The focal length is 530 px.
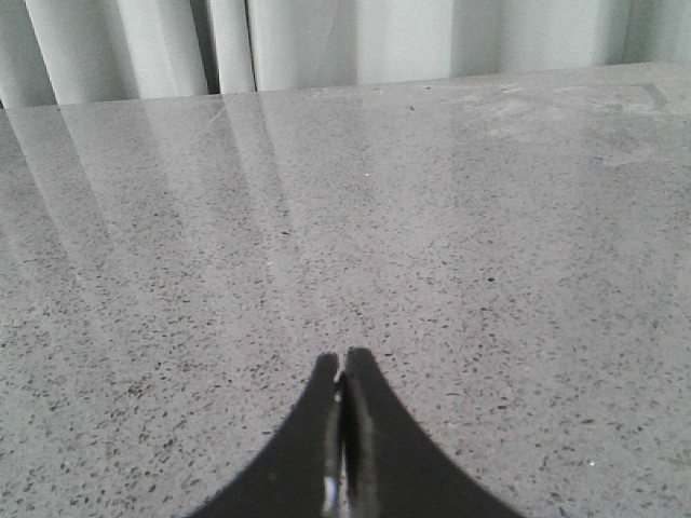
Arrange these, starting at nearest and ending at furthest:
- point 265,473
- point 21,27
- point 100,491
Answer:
point 265,473 < point 100,491 < point 21,27

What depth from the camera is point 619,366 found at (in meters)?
0.21

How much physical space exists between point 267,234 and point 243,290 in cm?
5.9

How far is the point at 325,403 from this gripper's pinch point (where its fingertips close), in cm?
2.9

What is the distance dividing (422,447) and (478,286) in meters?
0.19

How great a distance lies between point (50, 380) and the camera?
22.8 cm

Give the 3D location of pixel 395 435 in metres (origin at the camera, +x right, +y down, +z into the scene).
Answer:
(0.008, 0.028, 0.079)

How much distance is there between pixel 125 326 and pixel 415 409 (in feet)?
0.48

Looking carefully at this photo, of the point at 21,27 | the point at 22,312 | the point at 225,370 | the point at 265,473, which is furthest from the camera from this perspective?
the point at 21,27

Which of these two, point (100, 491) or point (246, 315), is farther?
point (246, 315)

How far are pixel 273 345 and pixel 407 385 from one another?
6.3 cm

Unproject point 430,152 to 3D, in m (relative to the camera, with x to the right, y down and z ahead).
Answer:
(0.070, -0.074, 0.422)

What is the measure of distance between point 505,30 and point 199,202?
42.8 cm

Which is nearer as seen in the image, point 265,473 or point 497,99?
point 265,473

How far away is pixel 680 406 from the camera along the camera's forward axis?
0.19 metres

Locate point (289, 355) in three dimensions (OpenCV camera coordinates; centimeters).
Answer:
(-2.2, 4.7, 22.8)

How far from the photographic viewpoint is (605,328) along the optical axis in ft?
0.74

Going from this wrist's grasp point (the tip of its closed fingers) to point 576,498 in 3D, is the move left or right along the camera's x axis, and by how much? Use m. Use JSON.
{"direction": "right", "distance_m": 0.068}

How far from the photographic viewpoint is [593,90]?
52.4 centimetres

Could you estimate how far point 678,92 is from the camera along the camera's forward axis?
49.6 centimetres

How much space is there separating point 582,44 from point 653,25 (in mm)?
81

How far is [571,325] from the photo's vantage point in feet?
0.75

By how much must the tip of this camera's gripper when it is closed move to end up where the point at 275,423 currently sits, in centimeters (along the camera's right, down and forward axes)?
(-2.7, 3.3, 8.0)

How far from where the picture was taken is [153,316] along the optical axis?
26.1cm

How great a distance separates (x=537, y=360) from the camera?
212 millimetres

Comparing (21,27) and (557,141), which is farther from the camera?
(21,27)

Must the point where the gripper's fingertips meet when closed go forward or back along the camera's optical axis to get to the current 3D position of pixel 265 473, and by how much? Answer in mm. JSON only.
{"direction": "back", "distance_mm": 46}
